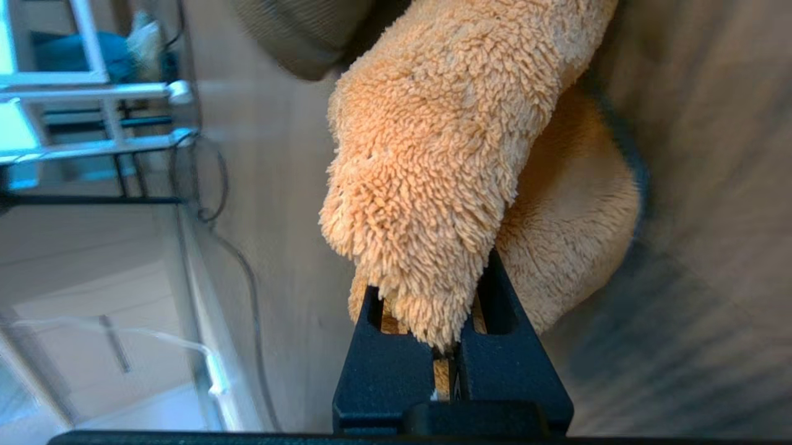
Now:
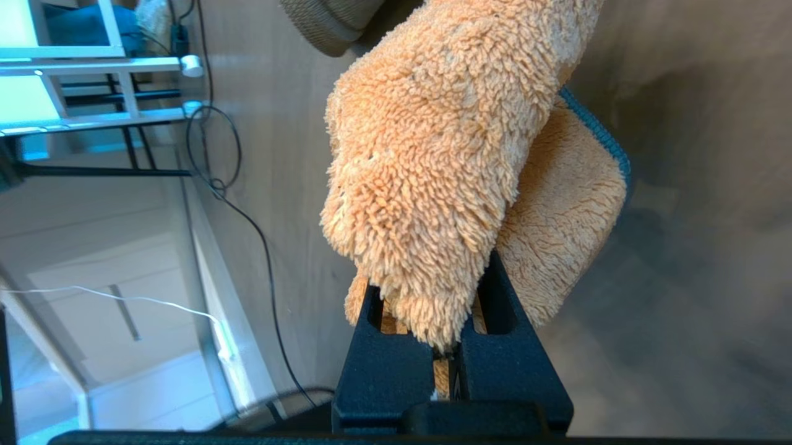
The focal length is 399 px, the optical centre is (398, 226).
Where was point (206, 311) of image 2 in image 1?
[200, 341]
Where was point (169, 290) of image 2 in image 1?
[160, 320]
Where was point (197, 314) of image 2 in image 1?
[190, 345]
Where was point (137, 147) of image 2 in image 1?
[128, 174]
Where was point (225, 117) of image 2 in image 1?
[212, 144]
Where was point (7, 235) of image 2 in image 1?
out of view
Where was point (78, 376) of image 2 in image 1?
[64, 410]
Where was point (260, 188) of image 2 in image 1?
[246, 220]
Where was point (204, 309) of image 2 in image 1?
[198, 339]
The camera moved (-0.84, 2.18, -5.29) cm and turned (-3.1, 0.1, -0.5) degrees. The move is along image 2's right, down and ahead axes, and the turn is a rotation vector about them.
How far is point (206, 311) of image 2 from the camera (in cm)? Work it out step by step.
Match in image 1: (200, 341)
Lens distortion: small
With the camera's turn undone = (200, 341) rotated by (3.1, -0.1, 0.5) degrees = (201, 316)
Disparity in x = 201 − 206 = -5 px, too small to triangulate
Depth ≈ 240.3 cm
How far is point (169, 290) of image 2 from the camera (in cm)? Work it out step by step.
Match in image 1: (160, 320)
Lens distortion: small
With the camera's turn undone = (160, 320) rotated by (3.1, -0.1, 0.5) degrees = (161, 296)
Disparity in x = 161 − 169 = -8 px, too small to triangulate
Depth ≈ 222.2 cm
